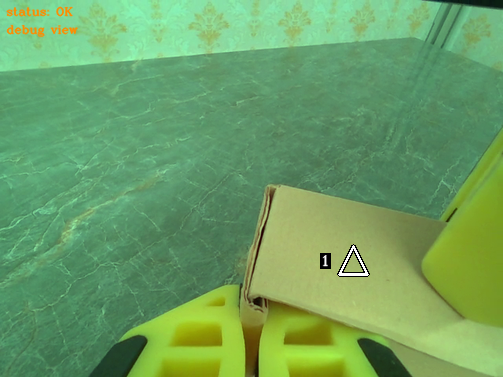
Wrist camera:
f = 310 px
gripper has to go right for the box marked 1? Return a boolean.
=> True
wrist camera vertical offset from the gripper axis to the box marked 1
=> 2.3 cm up
